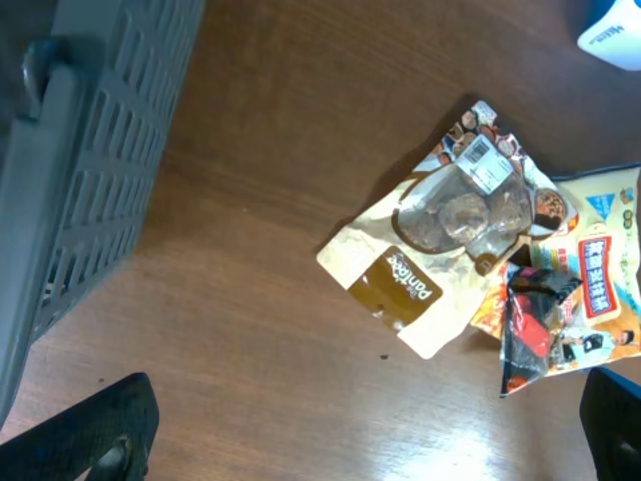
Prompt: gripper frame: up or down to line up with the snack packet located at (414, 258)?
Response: down

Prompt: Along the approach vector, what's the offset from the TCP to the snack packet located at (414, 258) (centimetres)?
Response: 29.6 centimetres

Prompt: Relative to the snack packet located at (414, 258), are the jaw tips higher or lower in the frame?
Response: lower

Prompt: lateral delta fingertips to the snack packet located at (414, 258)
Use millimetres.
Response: right by 39 millimetres

